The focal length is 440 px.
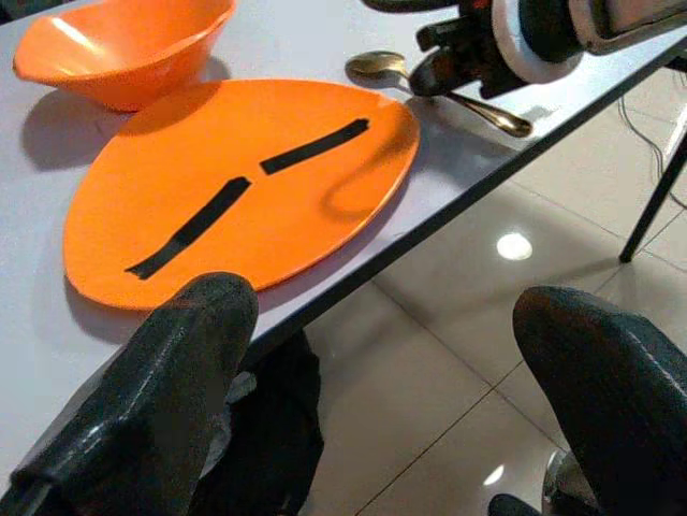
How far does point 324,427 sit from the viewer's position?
831 millimetres

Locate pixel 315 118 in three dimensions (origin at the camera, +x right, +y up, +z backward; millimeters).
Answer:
(-23, 98, -305)

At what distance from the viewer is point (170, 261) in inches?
9.06

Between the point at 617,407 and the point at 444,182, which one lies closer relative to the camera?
the point at 617,407

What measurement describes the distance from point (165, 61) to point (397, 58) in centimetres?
17.5

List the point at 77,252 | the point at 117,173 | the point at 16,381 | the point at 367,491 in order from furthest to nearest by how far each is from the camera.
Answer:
the point at 367,491 → the point at 117,173 → the point at 77,252 → the point at 16,381

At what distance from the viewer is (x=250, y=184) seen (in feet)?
0.886

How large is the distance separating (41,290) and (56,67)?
0.729 ft

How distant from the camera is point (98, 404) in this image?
0.057 metres

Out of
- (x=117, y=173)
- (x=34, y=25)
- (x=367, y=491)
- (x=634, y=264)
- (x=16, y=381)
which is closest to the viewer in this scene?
(x=16, y=381)

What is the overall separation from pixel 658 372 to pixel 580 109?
26.5cm

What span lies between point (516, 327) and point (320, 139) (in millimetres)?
219

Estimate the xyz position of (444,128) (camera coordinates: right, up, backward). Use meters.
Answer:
(0.062, 0.084, -0.282)

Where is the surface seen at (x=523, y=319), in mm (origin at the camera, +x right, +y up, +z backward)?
(40, -14, -99)

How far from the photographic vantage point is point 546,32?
0.708ft

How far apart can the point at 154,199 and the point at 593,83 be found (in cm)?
29.8

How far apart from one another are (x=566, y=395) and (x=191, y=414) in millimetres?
67

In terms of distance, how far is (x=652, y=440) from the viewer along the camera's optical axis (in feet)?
0.197

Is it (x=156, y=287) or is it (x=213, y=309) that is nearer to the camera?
(x=213, y=309)

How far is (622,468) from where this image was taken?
66 mm

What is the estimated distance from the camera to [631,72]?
0.301m

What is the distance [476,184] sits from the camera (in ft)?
0.811
